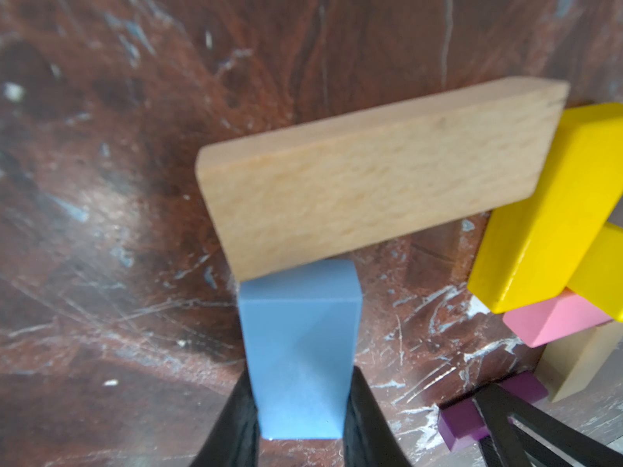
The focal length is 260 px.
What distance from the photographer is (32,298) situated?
0.060m

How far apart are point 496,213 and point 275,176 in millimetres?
76

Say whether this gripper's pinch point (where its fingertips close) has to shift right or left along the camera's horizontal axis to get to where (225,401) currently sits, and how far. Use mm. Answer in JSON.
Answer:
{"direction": "left", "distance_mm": 30}

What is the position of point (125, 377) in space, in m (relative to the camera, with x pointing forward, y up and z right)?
(0.081, -0.043, -0.059)

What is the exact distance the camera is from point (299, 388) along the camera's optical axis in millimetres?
77

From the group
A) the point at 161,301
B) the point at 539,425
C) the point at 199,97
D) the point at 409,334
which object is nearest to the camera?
the point at 199,97

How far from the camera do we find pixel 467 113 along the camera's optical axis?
52 mm

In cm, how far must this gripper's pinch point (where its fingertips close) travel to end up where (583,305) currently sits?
11.4

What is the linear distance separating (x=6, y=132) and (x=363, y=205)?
66mm

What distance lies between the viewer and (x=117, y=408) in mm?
87

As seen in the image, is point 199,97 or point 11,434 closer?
point 199,97

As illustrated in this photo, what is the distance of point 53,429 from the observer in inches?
3.29

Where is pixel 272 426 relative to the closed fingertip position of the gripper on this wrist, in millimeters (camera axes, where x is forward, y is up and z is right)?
(-9, -9, -10)

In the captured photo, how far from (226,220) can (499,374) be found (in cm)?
18.8

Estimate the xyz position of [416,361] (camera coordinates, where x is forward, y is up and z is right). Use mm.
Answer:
(126, -57, 49)

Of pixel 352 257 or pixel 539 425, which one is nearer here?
pixel 352 257

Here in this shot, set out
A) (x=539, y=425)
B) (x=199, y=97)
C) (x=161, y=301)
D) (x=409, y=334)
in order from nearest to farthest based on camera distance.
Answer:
(x=199, y=97)
(x=161, y=301)
(x=409, y=334)
(x=539, y=425)

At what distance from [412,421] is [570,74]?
0.172 m

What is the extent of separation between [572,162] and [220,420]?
108 millimetres

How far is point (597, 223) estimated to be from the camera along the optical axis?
82mm

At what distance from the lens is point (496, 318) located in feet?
0.411

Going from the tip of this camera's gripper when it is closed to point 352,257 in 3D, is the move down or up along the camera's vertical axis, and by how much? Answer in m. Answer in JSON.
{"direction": "up", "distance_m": 0.043}

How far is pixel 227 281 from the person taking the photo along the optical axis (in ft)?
0.240

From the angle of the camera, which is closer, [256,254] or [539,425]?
[256,254]

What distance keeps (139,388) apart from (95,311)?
0.112 ft

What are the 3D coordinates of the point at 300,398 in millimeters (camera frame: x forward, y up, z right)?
(80, -47, -4)

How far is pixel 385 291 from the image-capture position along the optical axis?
94 millimetres
